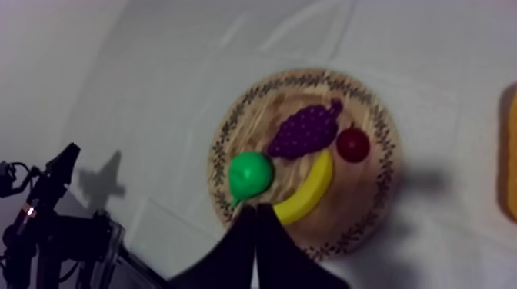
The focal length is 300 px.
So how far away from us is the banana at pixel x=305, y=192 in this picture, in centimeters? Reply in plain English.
The distance from the camera to the banana at pixel x=305, y=192 is 40 cm.
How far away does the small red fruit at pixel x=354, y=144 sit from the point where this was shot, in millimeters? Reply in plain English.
Looking through the camera, the small red fruit at pixel x=354, y=144 is about 389 mm away.
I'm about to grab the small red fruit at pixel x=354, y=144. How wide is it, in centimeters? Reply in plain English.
The span of the small red fruit at pixel x=354, y=144 from edge to edge is 5 cm.
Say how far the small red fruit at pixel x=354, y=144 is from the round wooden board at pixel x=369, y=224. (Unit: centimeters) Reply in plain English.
The round wooden board at pixel x=369, y=224 lies at a distance from the small red fruit at pixel x=354, y=144 of about 11 cm.
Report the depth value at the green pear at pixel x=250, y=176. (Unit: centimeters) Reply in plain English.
The green pear at pixel x=250, y=176 is at a depth of 43 cm.
